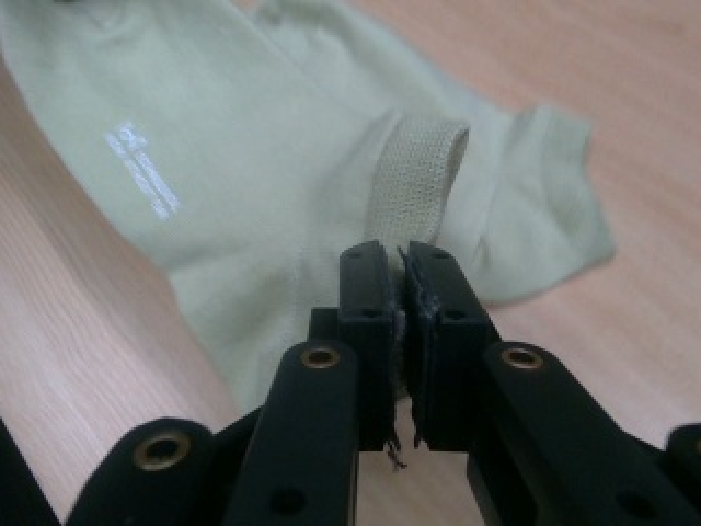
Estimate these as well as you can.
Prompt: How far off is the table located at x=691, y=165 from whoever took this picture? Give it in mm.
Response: 212

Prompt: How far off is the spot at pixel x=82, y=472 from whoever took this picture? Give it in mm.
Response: 151

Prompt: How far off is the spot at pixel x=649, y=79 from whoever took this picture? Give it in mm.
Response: 236

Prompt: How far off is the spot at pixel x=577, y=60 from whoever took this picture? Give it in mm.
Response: 242

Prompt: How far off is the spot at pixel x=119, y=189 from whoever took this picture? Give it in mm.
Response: 136

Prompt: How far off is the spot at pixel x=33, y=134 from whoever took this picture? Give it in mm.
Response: 215

